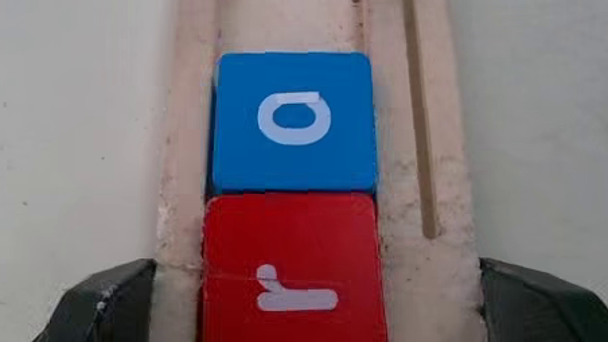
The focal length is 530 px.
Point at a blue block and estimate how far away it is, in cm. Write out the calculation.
Location: (293, 115)
Edge pixels: (214, 123), (374, 123)
Size in the image = 374 - 214 = 160 px
Physical size ≈ 3.0 cm
Distance from the camera = focal length × physical size / size in the image = 530 × 3.0 / 160 = 9.9 cm
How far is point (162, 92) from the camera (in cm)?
12.1
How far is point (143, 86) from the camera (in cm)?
12.2
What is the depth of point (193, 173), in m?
0.103
